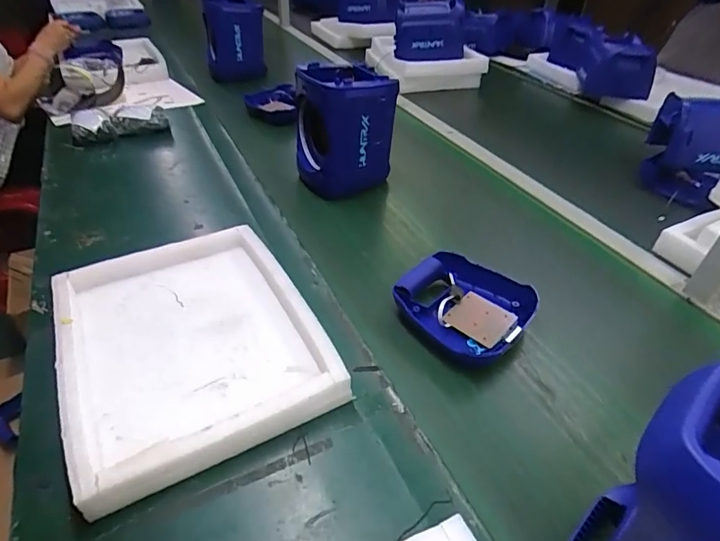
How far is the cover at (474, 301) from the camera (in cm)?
65.3
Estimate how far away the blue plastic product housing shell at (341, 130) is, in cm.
88.0
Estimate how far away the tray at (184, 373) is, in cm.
57.1
